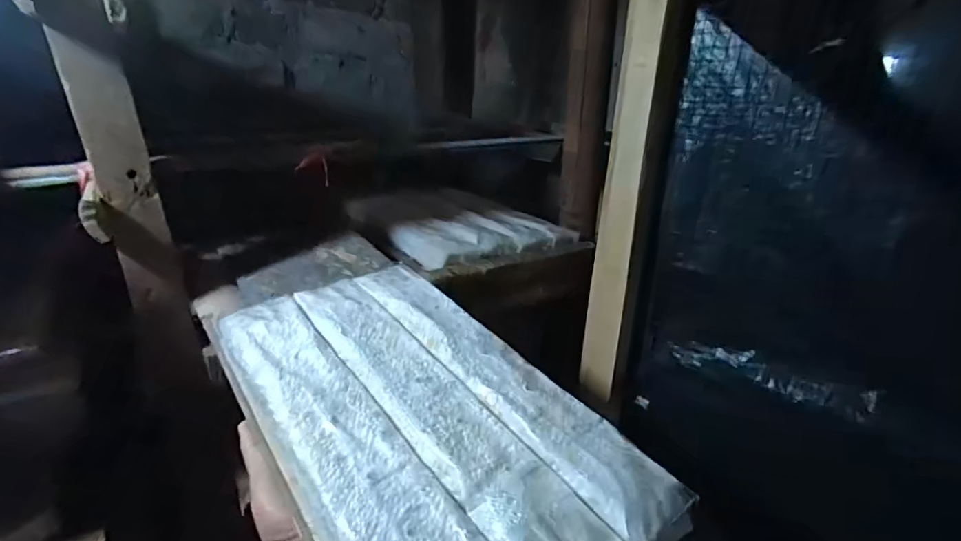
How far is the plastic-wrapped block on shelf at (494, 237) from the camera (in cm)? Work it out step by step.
Edges: (405, 254), (565, 228)
Actual size ≈ 26.5 cm
Size in the image = √((565 - 405)² + (254 - 228)²) = 162 px
Focal length ≈ 480 px
Depth = focal length × actual size / size in the image = 480 × 26.5 / 162 = 78.5 cm
